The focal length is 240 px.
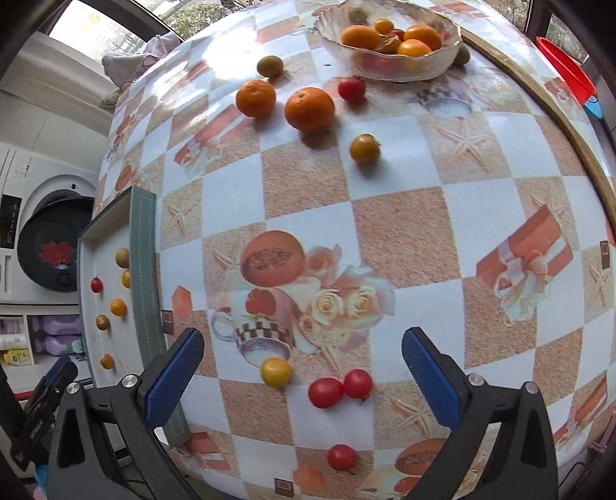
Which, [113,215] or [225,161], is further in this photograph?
[113,215]

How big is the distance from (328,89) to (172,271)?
0.227m

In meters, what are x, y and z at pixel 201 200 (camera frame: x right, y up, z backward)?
(-0.094, 0.058, -0.202)

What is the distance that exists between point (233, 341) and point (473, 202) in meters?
0.209

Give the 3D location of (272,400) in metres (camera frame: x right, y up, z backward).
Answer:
(-0.023, -0.109, -0.165)

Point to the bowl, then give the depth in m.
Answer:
[389,69], 0.126 m

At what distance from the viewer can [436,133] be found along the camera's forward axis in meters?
0.136

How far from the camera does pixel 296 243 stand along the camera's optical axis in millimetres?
167

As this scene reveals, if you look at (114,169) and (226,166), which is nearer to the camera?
(226,166)

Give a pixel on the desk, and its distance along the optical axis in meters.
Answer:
(404, 231), 0.143 meters

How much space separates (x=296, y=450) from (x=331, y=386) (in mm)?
84

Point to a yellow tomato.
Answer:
(275,371)

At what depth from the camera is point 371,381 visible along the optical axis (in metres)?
0.132

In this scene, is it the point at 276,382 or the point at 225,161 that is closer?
the point at 276,382

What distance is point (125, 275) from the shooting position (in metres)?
0.211

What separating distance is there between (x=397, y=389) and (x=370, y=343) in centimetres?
4.0

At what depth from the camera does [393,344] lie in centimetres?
13.9

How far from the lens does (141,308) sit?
18.8 cm

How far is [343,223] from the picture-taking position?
157mm

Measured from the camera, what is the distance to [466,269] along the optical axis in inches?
4.97
